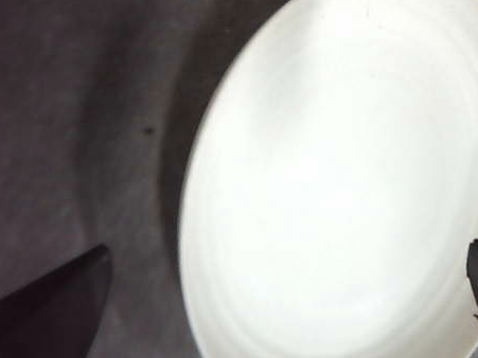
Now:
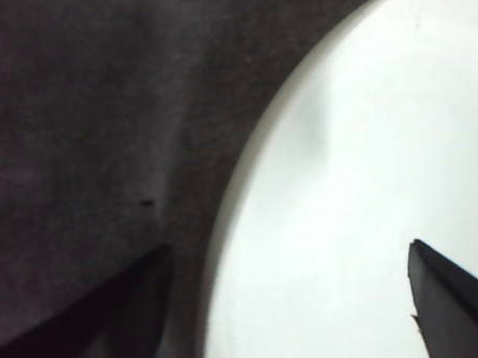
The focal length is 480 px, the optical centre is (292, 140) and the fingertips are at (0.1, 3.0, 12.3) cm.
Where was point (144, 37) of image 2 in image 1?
[150, 9]
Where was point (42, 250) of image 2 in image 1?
[75, 153]
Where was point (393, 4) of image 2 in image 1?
out of view
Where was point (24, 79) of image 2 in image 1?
[66, 32]
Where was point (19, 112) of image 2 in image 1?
[63, 54]
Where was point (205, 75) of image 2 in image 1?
[194, 40]
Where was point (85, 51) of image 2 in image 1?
[109, 16]
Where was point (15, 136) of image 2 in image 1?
[59, 70]
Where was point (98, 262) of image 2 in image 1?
[112, 168]
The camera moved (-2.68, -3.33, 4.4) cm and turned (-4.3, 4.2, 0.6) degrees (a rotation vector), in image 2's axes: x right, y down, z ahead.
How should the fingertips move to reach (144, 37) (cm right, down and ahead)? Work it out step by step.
Match in image 1: (150, 9)
Lens distortion: small
Without the rotation = (150, 9) rotated by (4.3, -4.2, -0.6) degrees = (105, -33)
Parallax in y = -33 - 37 = -70 px
Pixels from centre = -33 - 140 = -173 px
Depth = (focal length * move down - pixels from centre * move ahead) / parallax = (480 * (-3.33) - (-173) * 4.4) / (-70) = (-1598.4 - (-761.2)) / (-70) = -837.2 / (-70) = 12.0 cm
Right of the camera = (x - centre x) * depth / focal length = (144 - 292) * 12.0 / 480 = -3.7 cm
Down from the camera = (y - centre y) * depth / focal length = (37 - 140) * 12.0 / 480 = -2.6 cm
From the fingertips = (right, down, depth) - fingertips = (-3.7, -2.6, 12.0) - (0.1, 3.0, 12.3) = (-3.8, -5.6, -0.3) cm
Would the fingertips close on that exact spot? no
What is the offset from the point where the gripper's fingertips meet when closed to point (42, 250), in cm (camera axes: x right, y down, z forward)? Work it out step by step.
Match in image 1: (75, 153)
Lens distortion: small
Without the rotation = (75, 153) rotated by (4.3, -4.2, -0.6) degrees = (31, 119)
Parallax in y = 119 - 250 = -131 px
Pixels from centre = 119 - 140 = -21 px
Depth = (focal length * move down - pixels from centre * move ahead) / parallax = (480 * (-3.33) - (-21) * 4.4) / (-131) = (-1598.4 - (-92.4)) / (-131) = -1506 / (-131) = 11.5 cm
Right of the camera = (x - centre x) * depth / focal length = (42 - 292) * 11.5 / 480 = -6.0 cm
Down from the camera = (y - centre y) * depth / focal length = (250 - 140) * 11.5 / 480 = 2.6 cm
From the fingertips = (right, down, depth) - fingertips = (-6.0, 2.6, 11.5) - (0.1, 3.0, 12.3) = (-6.1, -0.4, -0.8) cm
Would the fingertips close on that exact spot? no
